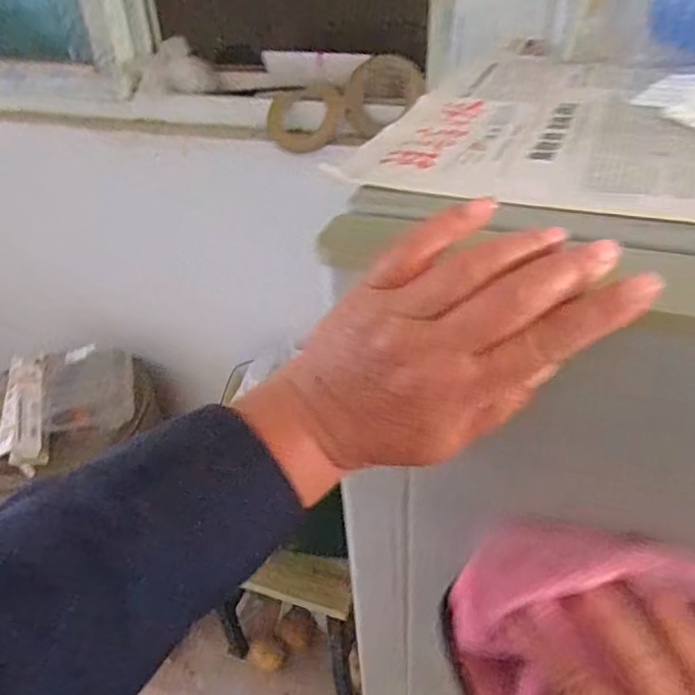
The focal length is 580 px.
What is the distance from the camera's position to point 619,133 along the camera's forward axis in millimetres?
386

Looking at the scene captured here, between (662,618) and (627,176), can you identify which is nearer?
(662,618)

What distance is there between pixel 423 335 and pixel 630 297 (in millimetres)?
79

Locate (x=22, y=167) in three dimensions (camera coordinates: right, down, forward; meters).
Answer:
(-0.885, -0.492, 1.573)

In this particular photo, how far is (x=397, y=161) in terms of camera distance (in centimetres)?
35.1

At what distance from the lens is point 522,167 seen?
335 mm

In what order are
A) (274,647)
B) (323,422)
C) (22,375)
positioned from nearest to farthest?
(323,422) → (22,375) → (274,647)

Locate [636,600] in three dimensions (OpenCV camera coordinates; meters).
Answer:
(0.142, 0.124, 0.282)

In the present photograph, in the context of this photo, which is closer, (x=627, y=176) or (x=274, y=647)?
(x=627, y=176)

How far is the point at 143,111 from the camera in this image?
1053 millimetres

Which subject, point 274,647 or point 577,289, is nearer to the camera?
point 577,289

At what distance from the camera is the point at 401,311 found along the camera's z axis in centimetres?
24.1

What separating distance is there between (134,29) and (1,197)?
854 millimetres

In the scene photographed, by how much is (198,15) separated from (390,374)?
91.4 cm

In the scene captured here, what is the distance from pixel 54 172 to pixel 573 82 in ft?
4.91

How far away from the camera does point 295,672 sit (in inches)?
55.40

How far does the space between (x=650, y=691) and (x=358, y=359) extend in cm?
21.3

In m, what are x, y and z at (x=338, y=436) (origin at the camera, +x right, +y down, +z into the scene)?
(-0.004, 0.041, 0.264)

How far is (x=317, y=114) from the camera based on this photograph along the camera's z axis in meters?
0.90

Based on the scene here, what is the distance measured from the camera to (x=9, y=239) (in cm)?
164.4

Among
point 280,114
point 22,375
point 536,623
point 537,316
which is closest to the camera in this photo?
point 537,316

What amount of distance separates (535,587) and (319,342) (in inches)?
6.75

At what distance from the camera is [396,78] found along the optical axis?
2.762 ft
